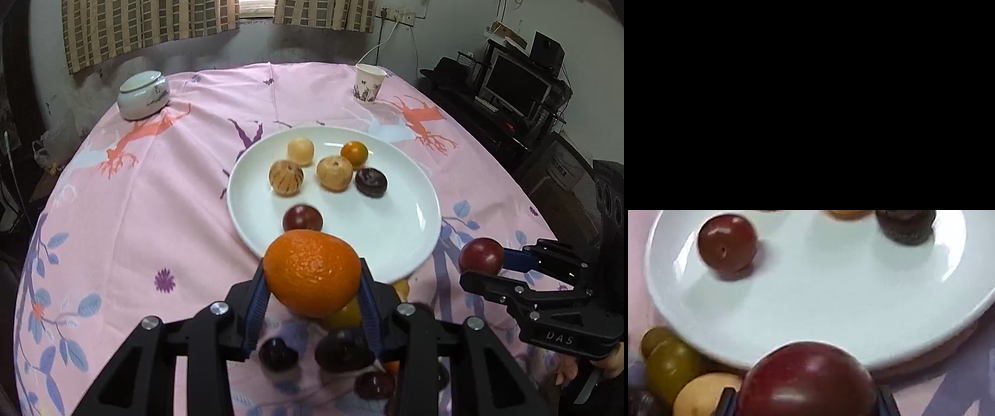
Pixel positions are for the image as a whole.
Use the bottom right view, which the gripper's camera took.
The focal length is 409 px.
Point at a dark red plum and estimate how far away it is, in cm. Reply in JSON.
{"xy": [809, 410], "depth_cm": 10.4}
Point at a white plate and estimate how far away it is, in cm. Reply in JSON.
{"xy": [948, 287], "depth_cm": 23.0}
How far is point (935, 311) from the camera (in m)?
0.22
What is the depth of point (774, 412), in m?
0.10
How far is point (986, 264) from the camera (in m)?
0.22
